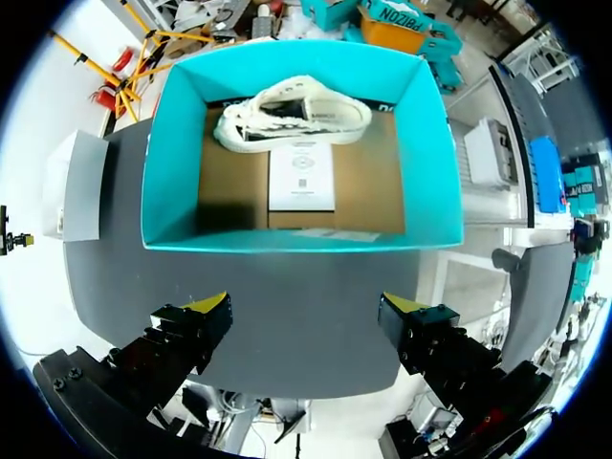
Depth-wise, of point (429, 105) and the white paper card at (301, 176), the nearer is point (429, 105).
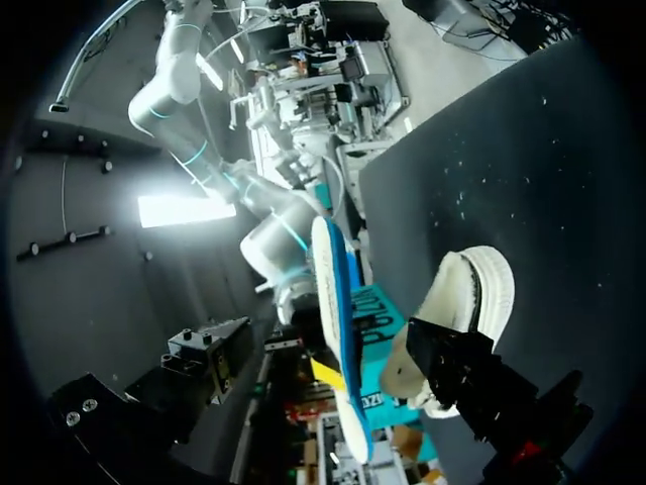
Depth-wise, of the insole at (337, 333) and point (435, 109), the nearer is the insole at (337, 333).
